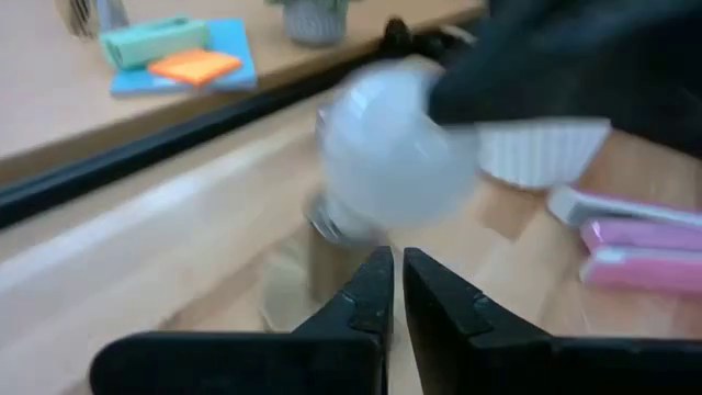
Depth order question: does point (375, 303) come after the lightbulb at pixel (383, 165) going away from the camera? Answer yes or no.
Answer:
No
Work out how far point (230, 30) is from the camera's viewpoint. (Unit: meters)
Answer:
0.524 meters
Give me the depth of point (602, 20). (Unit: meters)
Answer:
0.087 meters
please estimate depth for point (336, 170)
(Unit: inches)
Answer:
4.8 inches
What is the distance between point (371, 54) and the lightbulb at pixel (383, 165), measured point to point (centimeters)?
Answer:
45.4 centimeters
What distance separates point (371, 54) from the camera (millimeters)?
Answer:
518 millimeters
